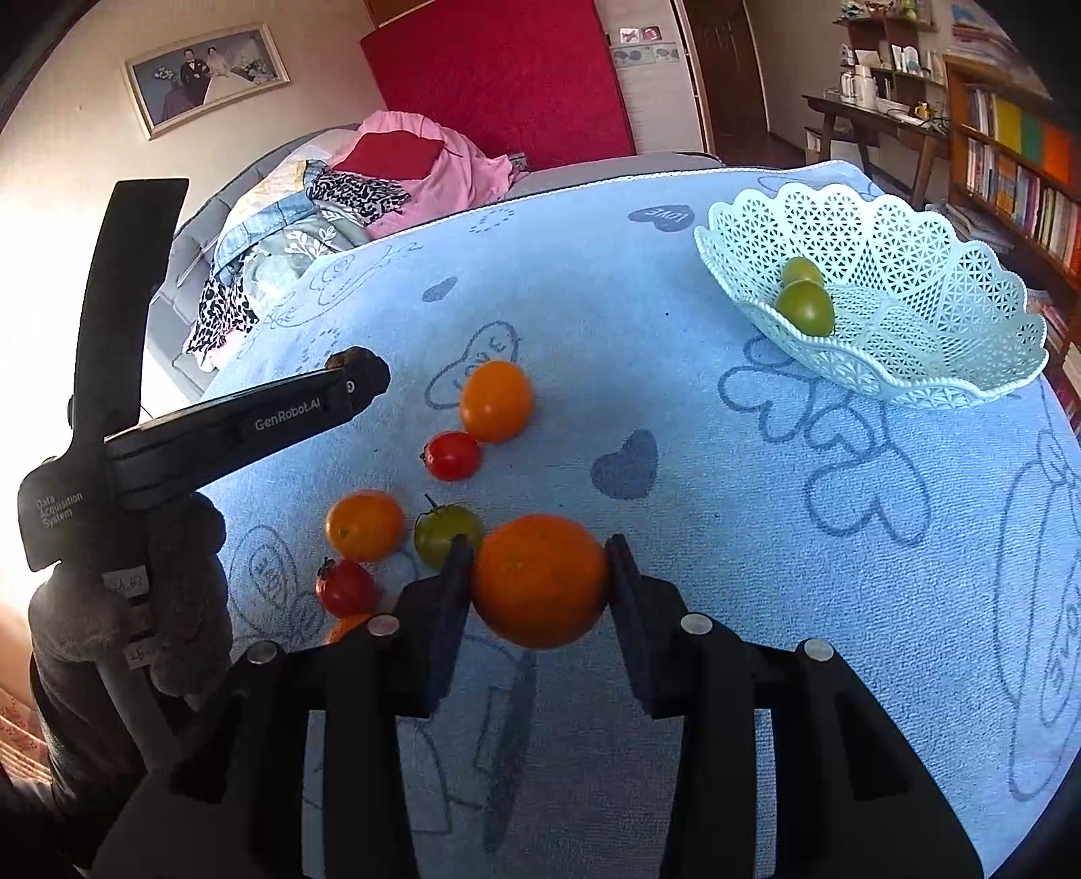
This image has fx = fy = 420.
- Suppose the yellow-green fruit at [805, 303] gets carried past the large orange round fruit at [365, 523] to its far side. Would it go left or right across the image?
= left
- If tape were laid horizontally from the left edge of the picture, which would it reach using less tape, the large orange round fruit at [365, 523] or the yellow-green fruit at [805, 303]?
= the large orange round fruit
